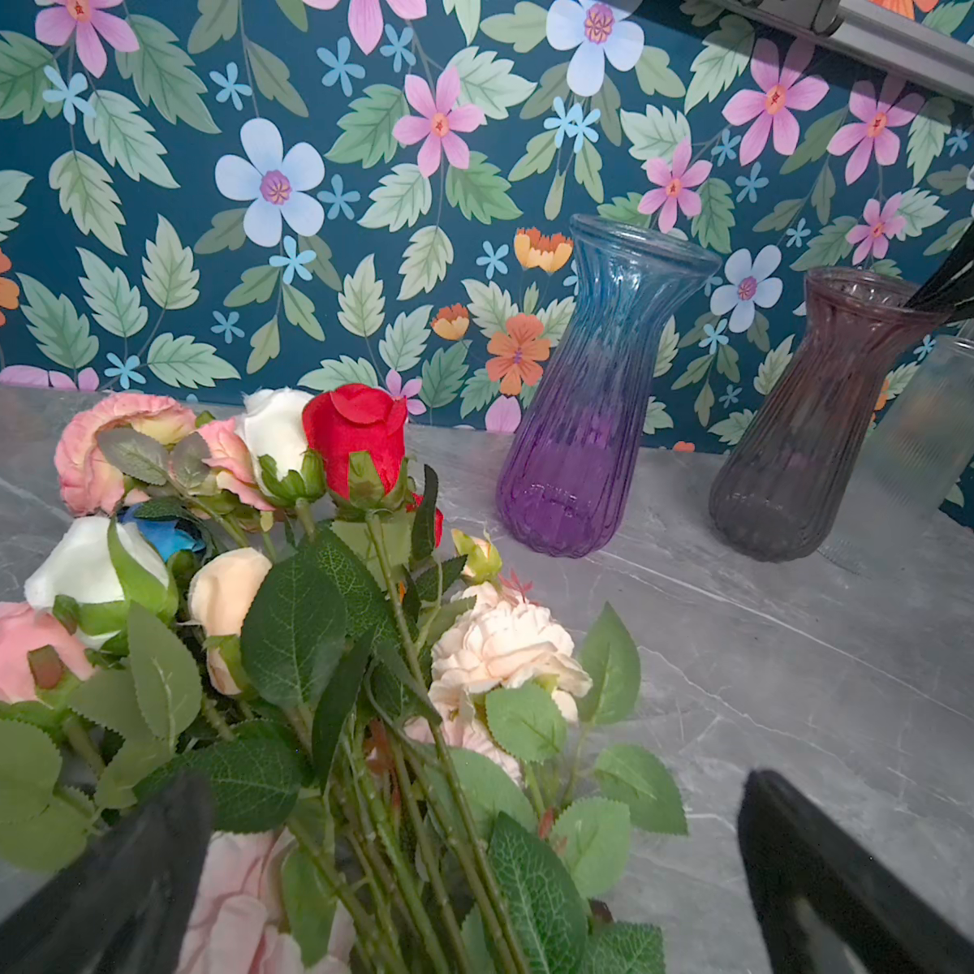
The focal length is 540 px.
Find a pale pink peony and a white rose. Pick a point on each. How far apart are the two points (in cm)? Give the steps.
Pale pink peony: at (91, 481), depth ≈ 27.6 cm
White rose: at (275, 407), depth ≈ 28.3 cm
Difference across the image ≈ 9.7 cm
Depth difference = 28.3 - 27.6 = 0.7 cm
Distance = √(difference across the image² + depth difference²) = √(9.7² + 0.7²) = 9.7 cm
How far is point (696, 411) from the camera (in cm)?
68.3
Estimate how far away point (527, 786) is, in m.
0.230
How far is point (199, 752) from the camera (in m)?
0.191
